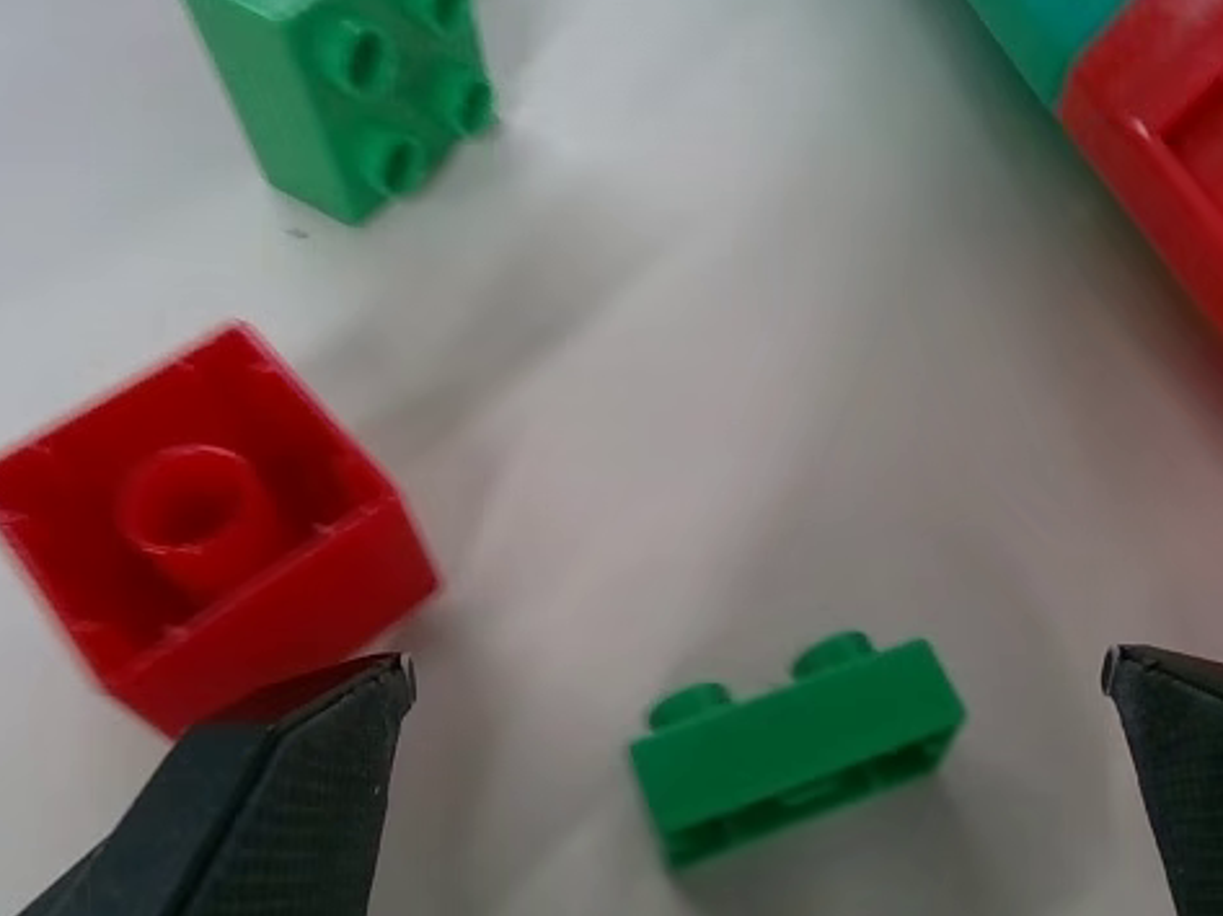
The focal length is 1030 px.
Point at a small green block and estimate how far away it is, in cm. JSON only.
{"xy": [800, 754], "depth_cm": 9.9}
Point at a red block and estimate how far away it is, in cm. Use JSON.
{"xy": [200, 555], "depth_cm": 9.9}
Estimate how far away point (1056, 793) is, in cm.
11.3
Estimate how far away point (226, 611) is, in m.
0.094
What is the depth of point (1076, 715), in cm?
11.7
